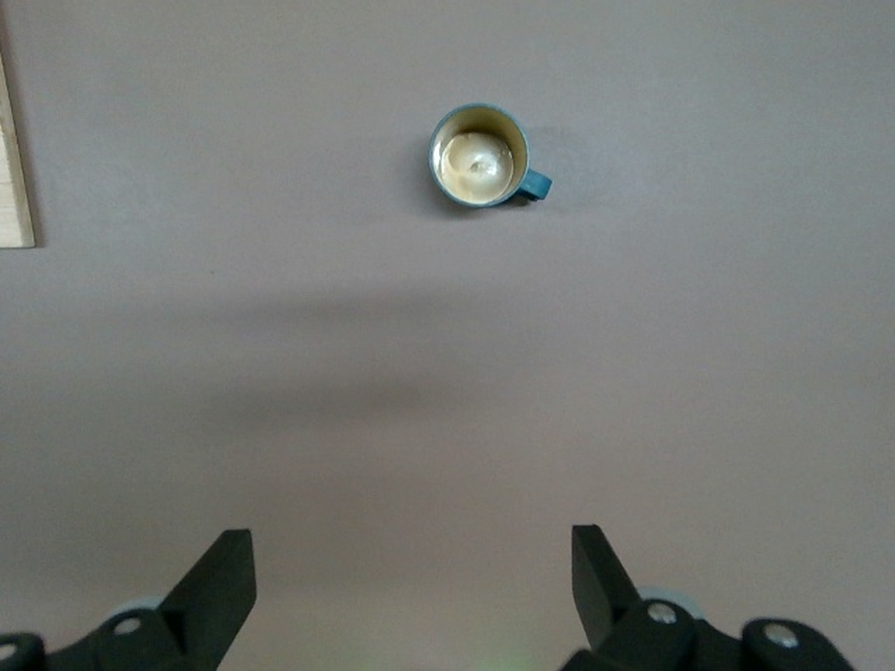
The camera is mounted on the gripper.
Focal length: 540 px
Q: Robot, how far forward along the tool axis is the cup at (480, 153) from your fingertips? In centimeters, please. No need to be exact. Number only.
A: 39
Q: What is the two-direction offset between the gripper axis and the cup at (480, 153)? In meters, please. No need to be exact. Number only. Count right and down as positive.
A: [0.04, -0.20]
